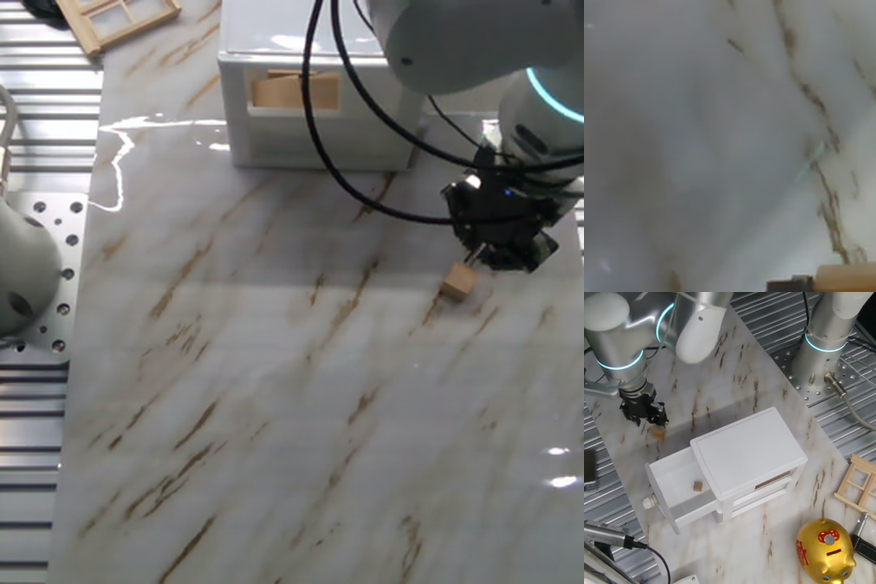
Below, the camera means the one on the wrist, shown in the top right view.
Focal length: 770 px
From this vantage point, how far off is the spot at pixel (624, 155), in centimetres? 40.1 centimetres.
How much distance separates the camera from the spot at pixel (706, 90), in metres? 0.389 metres.
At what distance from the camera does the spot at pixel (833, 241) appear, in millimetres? 384 millimetres.
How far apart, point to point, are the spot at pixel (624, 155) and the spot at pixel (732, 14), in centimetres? 8.8 centimetres.
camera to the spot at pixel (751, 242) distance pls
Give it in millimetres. 393 millimetres.
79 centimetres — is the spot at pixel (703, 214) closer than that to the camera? Yes.
